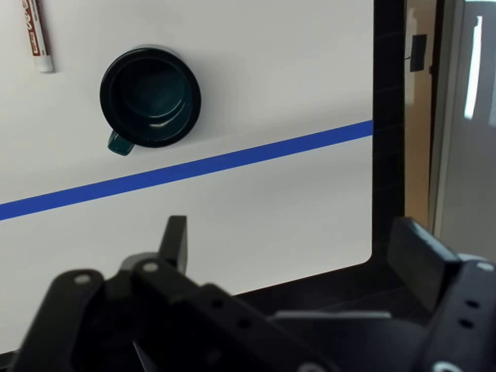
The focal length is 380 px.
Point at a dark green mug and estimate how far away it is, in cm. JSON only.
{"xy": [150, 98], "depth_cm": 47.1}
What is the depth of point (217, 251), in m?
0.606
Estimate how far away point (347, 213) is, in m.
0.611
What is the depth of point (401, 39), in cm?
125.2
